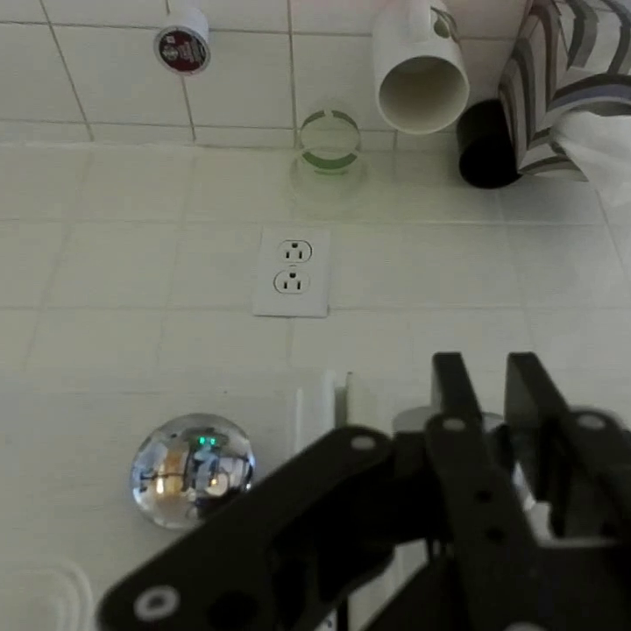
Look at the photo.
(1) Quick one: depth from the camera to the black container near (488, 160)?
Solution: 671 mm
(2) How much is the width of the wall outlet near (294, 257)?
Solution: 70 mm
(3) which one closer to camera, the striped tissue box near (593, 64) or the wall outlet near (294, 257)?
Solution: the striped tissue box
